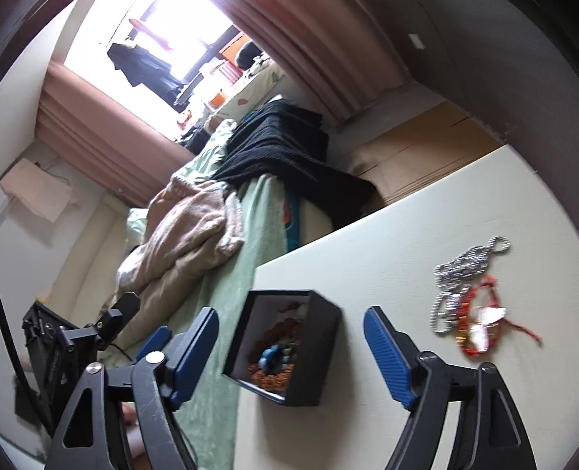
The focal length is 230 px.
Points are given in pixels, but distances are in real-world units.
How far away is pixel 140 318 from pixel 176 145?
1.497m

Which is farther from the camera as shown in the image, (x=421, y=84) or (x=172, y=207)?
(x=421, y=84)

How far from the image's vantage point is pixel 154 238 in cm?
60.3

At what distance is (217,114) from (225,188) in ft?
3.874

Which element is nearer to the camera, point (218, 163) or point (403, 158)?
point (403, 158)

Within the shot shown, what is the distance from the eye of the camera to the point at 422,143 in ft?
2.861

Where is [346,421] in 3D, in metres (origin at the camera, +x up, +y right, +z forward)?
(-0.175, 0.054, 0.163)

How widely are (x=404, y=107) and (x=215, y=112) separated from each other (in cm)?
128.2

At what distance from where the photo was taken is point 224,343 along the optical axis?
0.350 meters

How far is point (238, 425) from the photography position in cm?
22.8

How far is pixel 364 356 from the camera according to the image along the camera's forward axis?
0.644ft

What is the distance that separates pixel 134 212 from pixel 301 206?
100.6cm

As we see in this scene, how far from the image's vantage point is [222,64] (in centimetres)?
173.2

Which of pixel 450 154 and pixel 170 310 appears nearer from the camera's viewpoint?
pixel 170 310

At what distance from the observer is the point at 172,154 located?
5.341 feet

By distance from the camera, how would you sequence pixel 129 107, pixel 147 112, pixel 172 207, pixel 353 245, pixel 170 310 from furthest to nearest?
pixel 147 112 > pixel 129 107 > pixel 172 207 > pixel 170 310 > pixel 353 245

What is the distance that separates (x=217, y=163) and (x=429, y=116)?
108.5 centimetres

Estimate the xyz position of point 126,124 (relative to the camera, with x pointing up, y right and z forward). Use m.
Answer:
(0.901, -1.280, 1.352)

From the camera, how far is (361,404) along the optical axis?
0.545 feet

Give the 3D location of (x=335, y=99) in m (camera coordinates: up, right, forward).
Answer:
(0.855, 0.285, 1.263)

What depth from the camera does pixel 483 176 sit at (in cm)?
19.1

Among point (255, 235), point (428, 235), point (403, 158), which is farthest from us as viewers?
point (403, 158)

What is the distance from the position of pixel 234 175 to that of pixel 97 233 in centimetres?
202.1
